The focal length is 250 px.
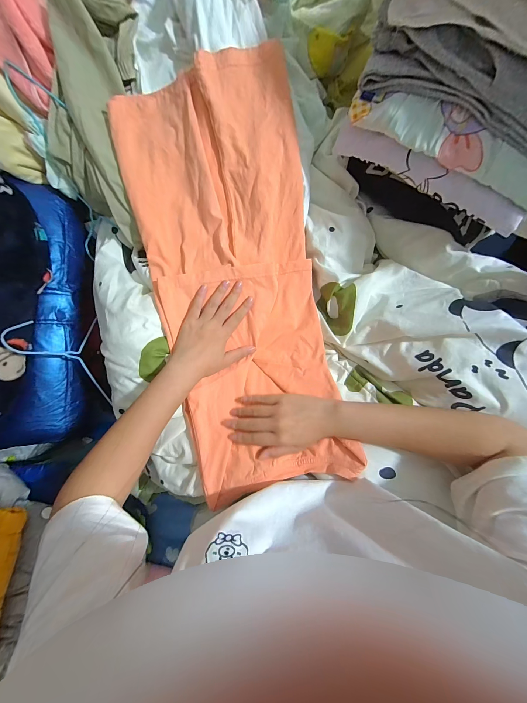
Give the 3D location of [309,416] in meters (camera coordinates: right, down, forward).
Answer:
(0.063, 0.089, 0.347)

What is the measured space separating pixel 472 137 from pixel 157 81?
18.17 inches

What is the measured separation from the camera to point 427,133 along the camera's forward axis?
0.297 meters

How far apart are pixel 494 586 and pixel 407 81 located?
49.3 cm

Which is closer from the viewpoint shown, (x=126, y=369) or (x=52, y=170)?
(x=126, y=369)

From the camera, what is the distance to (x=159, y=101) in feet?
1.300

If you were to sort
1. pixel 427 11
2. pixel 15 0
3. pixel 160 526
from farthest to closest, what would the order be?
pixel 160 526
pixel 15 0
pixel 427 11

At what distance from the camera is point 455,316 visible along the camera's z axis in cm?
35.0

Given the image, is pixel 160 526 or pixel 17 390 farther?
pixel 160 526

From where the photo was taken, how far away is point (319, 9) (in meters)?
0.413

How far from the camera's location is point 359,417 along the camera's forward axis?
13.48 inches

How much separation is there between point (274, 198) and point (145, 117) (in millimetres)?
236

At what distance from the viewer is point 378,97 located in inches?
12.29

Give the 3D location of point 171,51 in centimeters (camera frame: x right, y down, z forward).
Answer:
(-14.3, -46.3, 39.1)

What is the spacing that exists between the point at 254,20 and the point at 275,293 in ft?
1.243

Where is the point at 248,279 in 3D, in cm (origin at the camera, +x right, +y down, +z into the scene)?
(-2.4, -11.7, 41.3)

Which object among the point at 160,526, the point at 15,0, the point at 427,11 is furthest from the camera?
the point at 160,526

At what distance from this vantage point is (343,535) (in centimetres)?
26.1

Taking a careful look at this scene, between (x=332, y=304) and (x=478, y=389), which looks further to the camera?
(x=332, y=304)

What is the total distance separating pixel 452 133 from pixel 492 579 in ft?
1.422

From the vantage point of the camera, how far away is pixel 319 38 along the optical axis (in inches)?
16.18

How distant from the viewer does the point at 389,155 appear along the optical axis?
0.335 metres

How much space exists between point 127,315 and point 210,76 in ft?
1.175
